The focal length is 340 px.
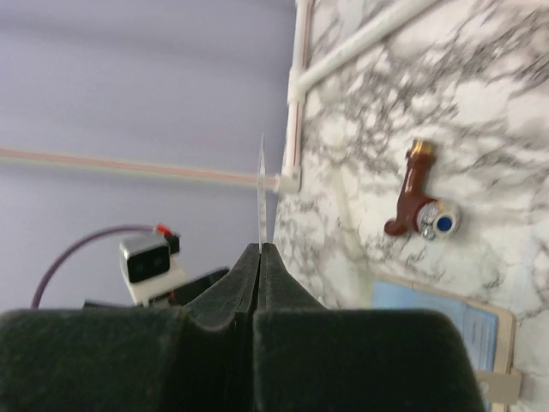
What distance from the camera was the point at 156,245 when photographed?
0.323 metres

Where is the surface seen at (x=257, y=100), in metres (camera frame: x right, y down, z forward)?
(-0.042, -0.234, 0.736)

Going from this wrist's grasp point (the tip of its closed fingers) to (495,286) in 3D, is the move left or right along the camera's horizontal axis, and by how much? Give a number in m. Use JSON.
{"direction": "right", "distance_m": 0.183}

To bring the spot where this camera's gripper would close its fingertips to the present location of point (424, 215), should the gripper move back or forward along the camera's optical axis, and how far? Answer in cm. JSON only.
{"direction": "forward", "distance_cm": 14.6}

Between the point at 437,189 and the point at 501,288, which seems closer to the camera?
the point at 501,288

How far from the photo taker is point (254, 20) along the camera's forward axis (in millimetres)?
716

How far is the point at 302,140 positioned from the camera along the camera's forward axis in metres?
0.636

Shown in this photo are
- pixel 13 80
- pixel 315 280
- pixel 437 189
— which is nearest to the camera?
pixel 437 189

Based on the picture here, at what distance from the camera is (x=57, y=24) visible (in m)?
0.601

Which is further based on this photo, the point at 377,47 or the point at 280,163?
the point at 280,163

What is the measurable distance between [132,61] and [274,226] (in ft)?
1.421

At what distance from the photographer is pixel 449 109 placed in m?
0.327

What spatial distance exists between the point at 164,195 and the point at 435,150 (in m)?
0.533

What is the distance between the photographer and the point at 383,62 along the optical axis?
431 mm

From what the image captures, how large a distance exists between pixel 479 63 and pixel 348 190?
0.223 metres

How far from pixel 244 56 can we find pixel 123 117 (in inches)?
11.03

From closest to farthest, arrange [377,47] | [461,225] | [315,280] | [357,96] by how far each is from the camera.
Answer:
[461,225] → [377,47] → [357,96] → [315,280]

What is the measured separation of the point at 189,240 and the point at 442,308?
0.542m

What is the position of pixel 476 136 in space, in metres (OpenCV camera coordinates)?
(0.178, -0.064, 0.297)

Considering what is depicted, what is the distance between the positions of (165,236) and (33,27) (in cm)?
53.7

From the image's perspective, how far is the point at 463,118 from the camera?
0.311m

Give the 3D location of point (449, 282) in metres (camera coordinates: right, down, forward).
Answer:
(0.160, 0.070, 0.311)

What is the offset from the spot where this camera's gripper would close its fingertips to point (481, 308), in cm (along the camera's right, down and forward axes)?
(17.6, 6.4, 12.7)

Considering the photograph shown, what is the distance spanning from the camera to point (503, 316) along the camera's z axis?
260mm

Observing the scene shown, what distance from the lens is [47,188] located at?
62.4 cm

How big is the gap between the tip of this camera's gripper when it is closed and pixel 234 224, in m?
0.613

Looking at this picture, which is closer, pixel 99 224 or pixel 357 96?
pixel 357 96
